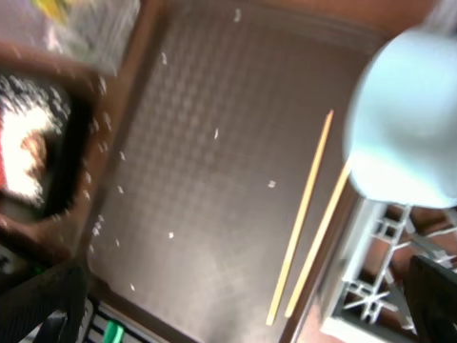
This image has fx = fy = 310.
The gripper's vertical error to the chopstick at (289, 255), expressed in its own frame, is 155 mm down.
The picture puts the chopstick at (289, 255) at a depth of 338 mm.
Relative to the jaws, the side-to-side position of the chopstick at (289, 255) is 45 mm right.
